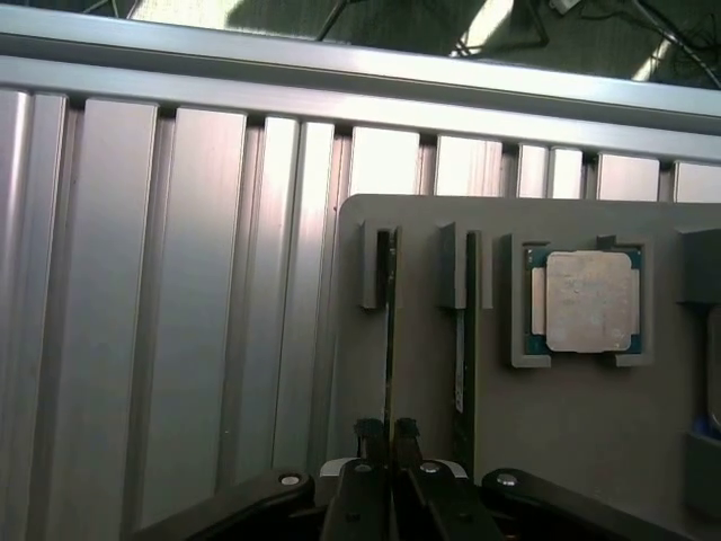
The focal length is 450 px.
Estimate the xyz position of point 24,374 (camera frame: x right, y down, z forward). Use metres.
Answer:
(-0.146, 0.043, 0.191)

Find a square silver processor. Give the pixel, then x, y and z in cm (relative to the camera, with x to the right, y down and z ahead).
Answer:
(586, 300), at (9.7, 1.0, 18.9)

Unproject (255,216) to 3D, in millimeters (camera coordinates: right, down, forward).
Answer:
(-48, -27, 203)

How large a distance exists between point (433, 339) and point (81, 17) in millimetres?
212

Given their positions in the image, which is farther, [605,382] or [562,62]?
[562,62]

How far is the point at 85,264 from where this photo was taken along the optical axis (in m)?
0.194

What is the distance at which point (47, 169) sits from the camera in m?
0.194

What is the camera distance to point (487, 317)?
197mm

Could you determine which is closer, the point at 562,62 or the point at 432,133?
the point at 432,133

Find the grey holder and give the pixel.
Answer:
(563, 452)

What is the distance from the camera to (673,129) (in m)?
0.220

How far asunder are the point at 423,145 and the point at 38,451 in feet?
0.719

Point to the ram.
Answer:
(391, 327)

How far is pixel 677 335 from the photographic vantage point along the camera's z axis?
205mm

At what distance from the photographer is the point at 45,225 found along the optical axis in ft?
0.634

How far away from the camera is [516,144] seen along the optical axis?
21.2cm

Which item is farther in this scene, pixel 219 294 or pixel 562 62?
pixel 562 62

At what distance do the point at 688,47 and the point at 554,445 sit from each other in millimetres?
1365

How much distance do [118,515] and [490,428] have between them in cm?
16.8

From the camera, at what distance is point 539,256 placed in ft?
0.628
